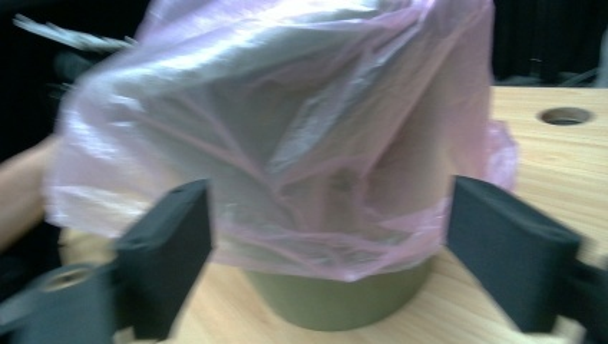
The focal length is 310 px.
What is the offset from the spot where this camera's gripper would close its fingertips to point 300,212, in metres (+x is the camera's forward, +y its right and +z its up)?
(0.035, -0.010, -0.013)

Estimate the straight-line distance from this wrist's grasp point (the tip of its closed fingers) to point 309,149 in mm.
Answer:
19

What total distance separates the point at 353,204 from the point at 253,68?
7.9 centimetres

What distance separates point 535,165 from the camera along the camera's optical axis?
1.005ft

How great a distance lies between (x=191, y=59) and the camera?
115 mm

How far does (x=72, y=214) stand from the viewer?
0.546 ft

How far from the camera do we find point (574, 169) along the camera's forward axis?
288mm

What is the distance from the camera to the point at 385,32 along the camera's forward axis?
0.330 ft

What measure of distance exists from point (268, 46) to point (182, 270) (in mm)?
74

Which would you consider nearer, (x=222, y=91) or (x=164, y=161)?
(x=222, y=91)

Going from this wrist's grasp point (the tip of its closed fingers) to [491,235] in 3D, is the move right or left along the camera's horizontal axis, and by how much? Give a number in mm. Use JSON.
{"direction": "right", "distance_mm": 37}

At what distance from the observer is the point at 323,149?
0.123 m

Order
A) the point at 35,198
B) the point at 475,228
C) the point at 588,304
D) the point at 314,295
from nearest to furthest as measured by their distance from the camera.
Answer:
1. the point at 588,304
2. the point at 475,228
3. the point at 314,295
4. the point at 35,198

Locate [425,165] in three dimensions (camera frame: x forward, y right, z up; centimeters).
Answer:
(15.2, 6.0, 0.3)

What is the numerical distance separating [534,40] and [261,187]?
2.283m

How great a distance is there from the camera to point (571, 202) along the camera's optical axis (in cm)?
25.8

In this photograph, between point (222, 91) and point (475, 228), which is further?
point (222, 91)

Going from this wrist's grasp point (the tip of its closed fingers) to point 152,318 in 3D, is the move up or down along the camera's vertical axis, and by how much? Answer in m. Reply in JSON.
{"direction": "down", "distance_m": 0.024}

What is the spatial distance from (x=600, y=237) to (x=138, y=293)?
0.980 ft

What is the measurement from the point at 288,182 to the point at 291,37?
59 millimetres

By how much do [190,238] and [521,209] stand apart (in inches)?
3.18

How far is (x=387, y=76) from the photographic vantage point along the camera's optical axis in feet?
0.353

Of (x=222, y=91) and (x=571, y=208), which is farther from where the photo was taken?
(x=571, y=208)

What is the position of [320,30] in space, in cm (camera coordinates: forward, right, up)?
(9.9, 0.5, 4.5)

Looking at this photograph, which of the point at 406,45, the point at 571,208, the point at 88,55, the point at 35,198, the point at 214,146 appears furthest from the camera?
the point at 35,198

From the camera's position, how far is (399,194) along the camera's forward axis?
0.519ft

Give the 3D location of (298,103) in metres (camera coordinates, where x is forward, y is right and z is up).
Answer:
(0.116, -0.002, 0.025)
